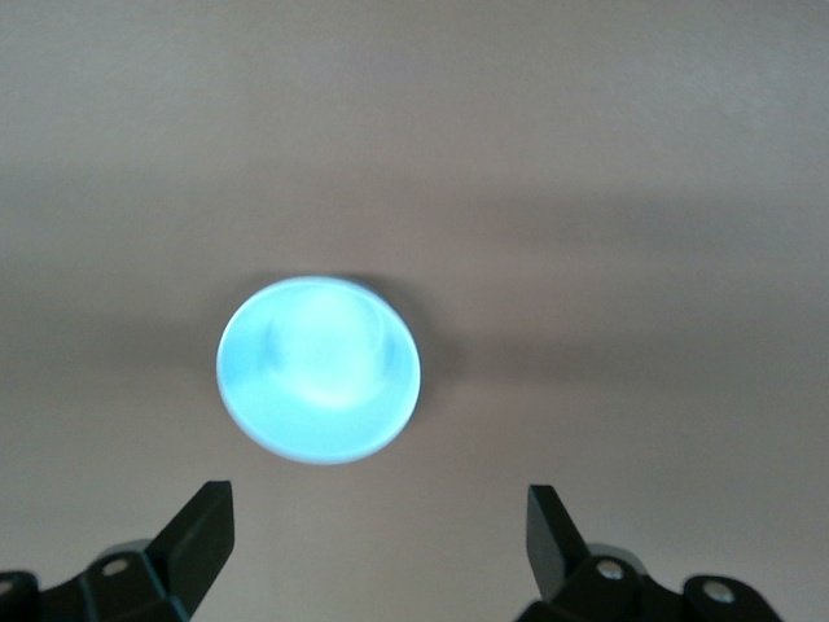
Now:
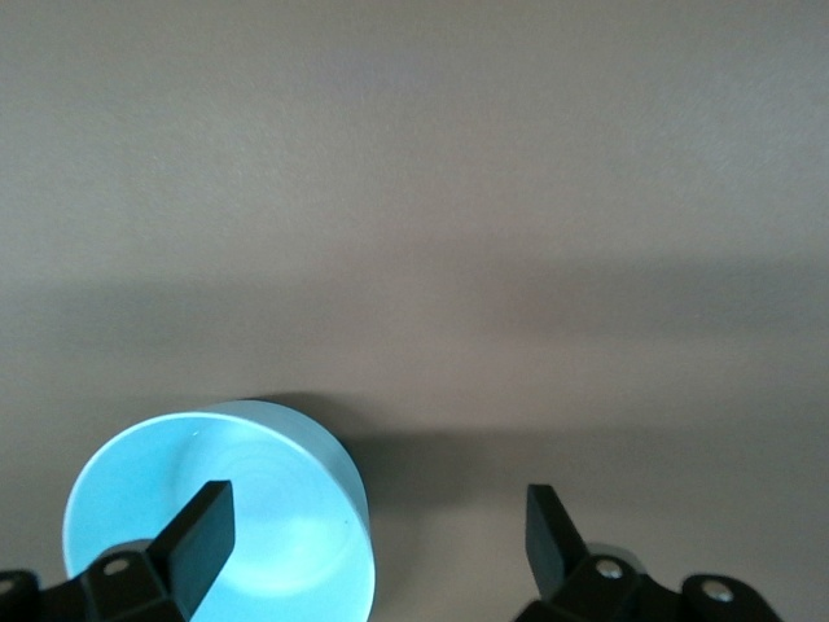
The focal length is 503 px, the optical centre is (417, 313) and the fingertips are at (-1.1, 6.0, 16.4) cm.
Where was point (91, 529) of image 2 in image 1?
[230, 366]
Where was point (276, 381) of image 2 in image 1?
[349, 263]
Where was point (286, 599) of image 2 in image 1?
[345, 412]
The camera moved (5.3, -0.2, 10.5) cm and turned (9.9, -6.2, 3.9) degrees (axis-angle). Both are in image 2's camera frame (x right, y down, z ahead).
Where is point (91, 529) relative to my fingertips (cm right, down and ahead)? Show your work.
In image 1: (230, 366)
Lens distortion: small
Without the rotation = (230, 366) rotated by (-9.9, 6.2, -3.9) degrees = (291, 464)
Disparity in x = 291 − 91 = 200 px
Pixels from centre = 291 − 417 = -126 px
Depth = (focal length × move right − pixels from centre × move ahead) / disparity = (503 × 5.3 − (-126) × 10.5) / 200 = (2665.9 − (-1323)) / 200 = 3988.9 / 200 = 19.9 cm
Right of the camera ≈ -13.1 cm
Down from the camera ≈ 8.7 cm
From the fingertips = (right, down, depth) − fingertips = (-13.1, 8.7, 19.9) − (-1.1, 6.0, 16.4) = (-12.0, 2.7, 3.5) cm
Between the fingers? no
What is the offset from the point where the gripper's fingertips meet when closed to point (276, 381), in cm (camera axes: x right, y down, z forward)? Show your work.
In image 1: (349, 263)
Lens distortion: small
Without the rotation = (349, 263) rotated by (-9.9, 6.2, -3.9) degrees = (404, 353)
Disparity in x = 404 − 276 = 128 px
Pixels from centre = 404 − 417 = -13 px
Depth = (focal length × move right − pixels from centre × move ahead) / disparity = (503 × 5.3 − (-13) × 10.5) / 128 = (2665.9 − (-136.5)) / 128 = 2802.4 / 128 = 21.9 cm
Right of the camera = (x − centre x) × depth / focal length = (276 − 417) × 21.9 / 503 = -6.1 cm
Down from the camera = (y − centre y) × depth / focal length = (381 − 313) × 21.9 / 503 = 3.0 cm
From the fingertips = (right, down, depth) − fingertips = (-6.1, 3.0, 21.9) − (-1.1, 6.0, 16.4) = (-5.0, -3.0, 5.5) cm
Between the fingers? no
